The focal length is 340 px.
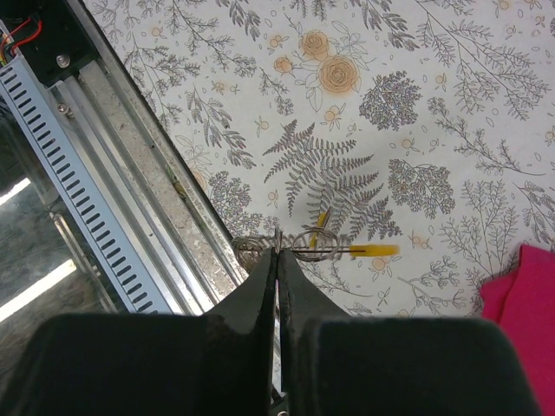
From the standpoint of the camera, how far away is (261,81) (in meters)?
0.351

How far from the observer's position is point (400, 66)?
339mm

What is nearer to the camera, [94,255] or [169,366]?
[169,366]

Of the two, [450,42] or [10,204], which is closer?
[450,42]

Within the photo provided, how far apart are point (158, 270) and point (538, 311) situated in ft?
1.175

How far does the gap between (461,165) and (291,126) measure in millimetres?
172

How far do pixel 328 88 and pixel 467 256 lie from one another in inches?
8.46

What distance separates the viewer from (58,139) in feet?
1.207

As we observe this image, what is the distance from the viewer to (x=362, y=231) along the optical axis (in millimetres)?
336

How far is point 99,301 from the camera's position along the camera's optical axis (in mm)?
356

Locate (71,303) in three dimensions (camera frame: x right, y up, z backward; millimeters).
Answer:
(-223, -98, -359)

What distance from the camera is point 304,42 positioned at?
1.143 feet

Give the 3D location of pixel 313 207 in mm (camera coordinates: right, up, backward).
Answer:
(33, 4, -341)

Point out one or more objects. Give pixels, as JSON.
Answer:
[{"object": "keyring", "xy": [316, 243]}]

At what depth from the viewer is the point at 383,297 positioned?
33.1cm

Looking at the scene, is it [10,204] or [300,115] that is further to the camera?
[10,204]

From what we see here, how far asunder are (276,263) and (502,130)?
0.313 m

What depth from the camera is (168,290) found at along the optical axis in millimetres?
350
